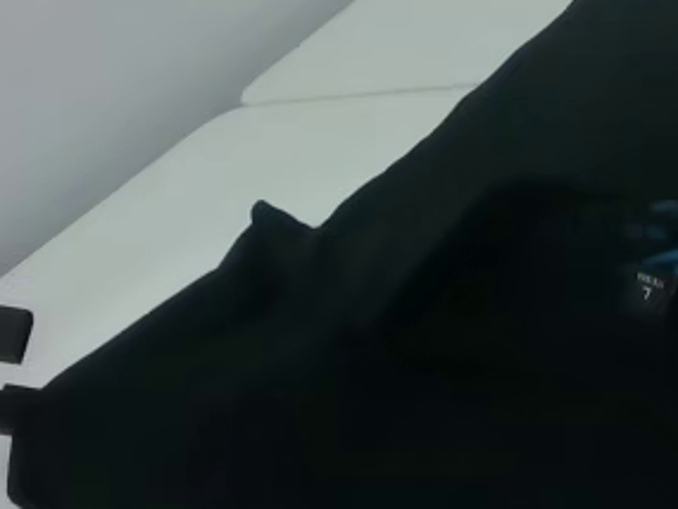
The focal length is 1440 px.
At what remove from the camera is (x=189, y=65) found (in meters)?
0.94

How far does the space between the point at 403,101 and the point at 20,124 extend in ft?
0.92

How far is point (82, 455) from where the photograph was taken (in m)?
0.54

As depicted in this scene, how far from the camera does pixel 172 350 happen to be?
0.58 meters

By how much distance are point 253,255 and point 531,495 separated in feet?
0.82

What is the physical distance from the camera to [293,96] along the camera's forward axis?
842 millimetres

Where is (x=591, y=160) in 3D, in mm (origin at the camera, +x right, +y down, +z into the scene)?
(97, -36, 553)

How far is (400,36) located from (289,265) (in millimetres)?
277

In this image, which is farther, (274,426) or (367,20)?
(367,20)

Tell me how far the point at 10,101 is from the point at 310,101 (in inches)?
7.85

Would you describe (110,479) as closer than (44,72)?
Yes

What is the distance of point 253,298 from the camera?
0.59 meters

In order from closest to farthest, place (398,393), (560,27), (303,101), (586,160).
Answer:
(398,393), (586,160), (560,27), (303,101)

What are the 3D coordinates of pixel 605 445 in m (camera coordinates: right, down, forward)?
(0.072, 0.052, 0.390)

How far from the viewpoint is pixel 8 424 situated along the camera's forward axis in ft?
1.85

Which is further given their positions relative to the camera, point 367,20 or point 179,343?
point 367,20

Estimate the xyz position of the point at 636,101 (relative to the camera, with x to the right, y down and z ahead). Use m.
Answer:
(0.120, -0.062, 0.578)

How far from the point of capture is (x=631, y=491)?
36.8 cm

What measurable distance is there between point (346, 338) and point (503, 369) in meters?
0.09

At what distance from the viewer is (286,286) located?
0.59 meters

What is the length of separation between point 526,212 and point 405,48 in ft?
0.96

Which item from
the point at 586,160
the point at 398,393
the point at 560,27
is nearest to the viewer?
the point at 398,393

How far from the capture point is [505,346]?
46.2 centimetres
